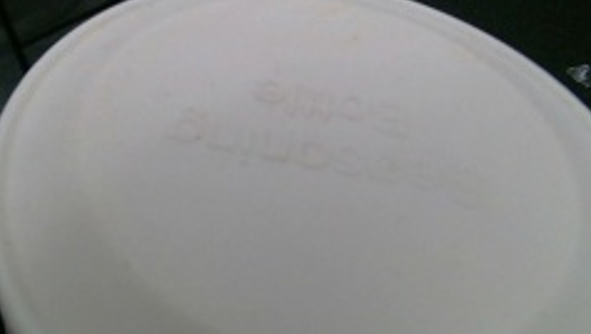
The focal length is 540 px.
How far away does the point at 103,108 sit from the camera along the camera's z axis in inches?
3.10

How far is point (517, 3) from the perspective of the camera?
35.8 centimetres

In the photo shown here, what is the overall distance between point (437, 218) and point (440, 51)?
0.038 meters

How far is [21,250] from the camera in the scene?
0.063 meters

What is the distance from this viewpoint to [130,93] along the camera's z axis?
0.081 metres

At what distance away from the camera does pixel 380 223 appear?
0.075 metres

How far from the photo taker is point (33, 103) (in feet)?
0.252

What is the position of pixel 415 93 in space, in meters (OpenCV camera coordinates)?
(0.019, -0.012, 0.092)

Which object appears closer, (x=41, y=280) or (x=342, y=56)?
(x=41, y=280)

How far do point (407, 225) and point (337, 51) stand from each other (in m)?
0.036

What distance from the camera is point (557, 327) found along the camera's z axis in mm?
69

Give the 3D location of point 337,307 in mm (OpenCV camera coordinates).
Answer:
(5, 16, 66)

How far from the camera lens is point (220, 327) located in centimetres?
6.1

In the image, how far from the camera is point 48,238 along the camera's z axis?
65mm

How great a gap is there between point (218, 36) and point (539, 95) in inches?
2.17

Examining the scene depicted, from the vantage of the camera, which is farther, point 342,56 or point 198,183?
point 342,56

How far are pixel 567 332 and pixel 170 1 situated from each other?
7.9cm

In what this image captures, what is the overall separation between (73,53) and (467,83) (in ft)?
0.218

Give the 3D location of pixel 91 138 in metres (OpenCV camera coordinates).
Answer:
(-0.030, -0.004, 0.075)

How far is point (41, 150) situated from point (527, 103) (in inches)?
3.05

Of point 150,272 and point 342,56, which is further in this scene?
point 342,56
